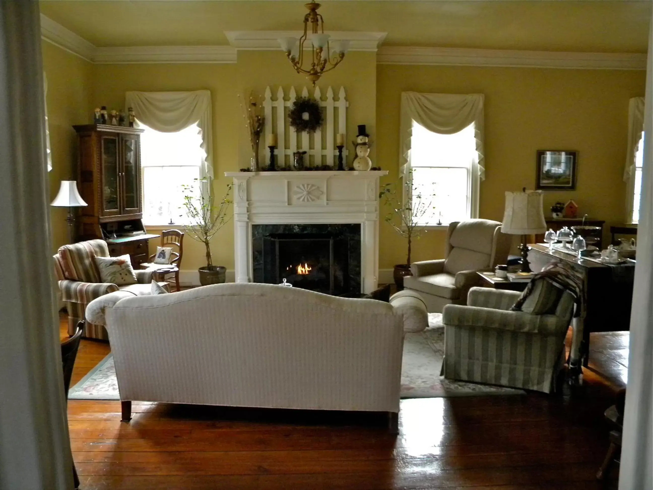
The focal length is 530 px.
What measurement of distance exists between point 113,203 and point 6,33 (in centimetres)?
463

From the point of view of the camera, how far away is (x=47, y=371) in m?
1.85

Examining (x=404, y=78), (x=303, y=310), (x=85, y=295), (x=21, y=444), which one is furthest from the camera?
(x=404, y=78)

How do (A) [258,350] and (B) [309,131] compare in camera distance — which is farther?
(B) [309,131]

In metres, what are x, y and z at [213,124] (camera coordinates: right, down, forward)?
(-1.43, -1.52, 6.73)

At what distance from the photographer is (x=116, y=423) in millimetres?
3117

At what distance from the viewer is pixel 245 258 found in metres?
6.14

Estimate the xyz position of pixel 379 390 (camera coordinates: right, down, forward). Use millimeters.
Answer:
(289, 797, 2926)

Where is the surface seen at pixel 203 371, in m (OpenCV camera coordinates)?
(-0.68, 0.70, 2.96)

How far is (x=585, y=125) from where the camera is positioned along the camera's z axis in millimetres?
6961

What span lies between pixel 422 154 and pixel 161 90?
3.39 meters

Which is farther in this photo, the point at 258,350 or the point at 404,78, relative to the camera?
the point at 404,78

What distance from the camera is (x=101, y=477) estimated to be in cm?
255

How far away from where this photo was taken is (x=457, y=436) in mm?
2965

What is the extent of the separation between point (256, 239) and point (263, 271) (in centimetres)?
39

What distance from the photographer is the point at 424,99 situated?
21.7ft

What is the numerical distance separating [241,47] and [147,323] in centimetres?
403

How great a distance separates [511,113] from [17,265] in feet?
20.9

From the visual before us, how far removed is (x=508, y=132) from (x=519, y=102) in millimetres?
405

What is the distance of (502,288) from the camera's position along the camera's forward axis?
14.4 ft

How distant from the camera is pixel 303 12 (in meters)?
5.12

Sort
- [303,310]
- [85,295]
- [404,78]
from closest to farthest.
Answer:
[303,310] < [85,295] < [404,78]
